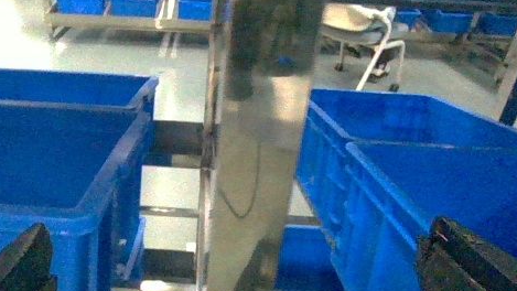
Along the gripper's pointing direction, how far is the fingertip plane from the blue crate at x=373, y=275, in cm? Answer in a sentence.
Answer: The forward distance from the fingertips along the approach axis to the blue crate at x=373, y=275 is 24.7 cm.
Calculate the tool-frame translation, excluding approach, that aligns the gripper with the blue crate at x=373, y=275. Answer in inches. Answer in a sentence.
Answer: The alignment correction needed for the blue crate at x=373, y=275 in the tool frame is 6.8 in to the right and 11.2 in down.
